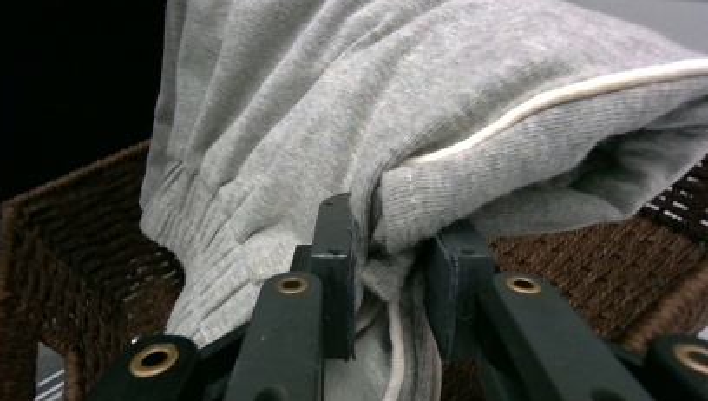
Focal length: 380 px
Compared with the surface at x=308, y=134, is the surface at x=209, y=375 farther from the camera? No
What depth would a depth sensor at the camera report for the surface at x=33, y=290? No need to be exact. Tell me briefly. Measured from the camera, the surface at x=33, y=290 is 19 cm away.
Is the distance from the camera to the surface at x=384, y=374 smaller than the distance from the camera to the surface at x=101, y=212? Yes
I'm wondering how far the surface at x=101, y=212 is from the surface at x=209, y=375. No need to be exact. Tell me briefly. The Euclidean distance from the surface at x=209, y=375 to the surface at x=101, y=212 measures 25 cm.
